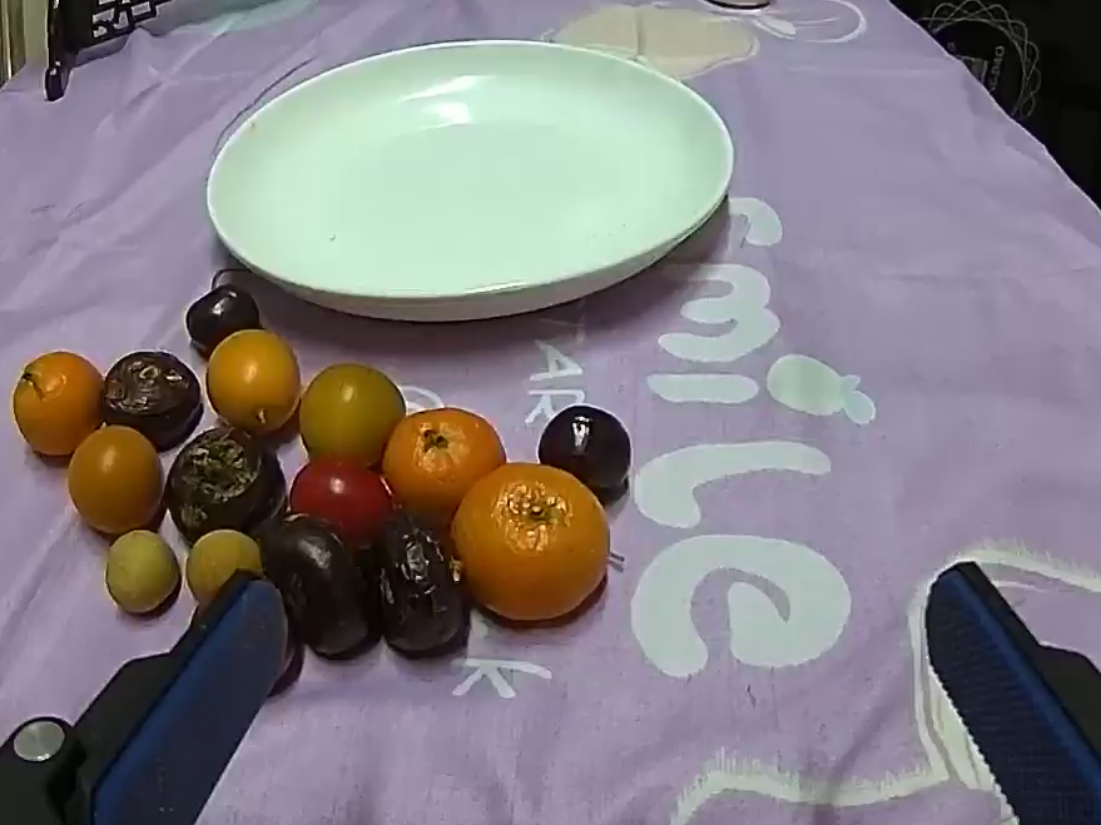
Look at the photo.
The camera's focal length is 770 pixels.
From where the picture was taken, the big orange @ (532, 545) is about 8.1 inches away.
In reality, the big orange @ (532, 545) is 1.6 inches wide.
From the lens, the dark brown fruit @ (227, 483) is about 8.8 inches away.
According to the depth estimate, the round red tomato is 8.8 inches from the camera.
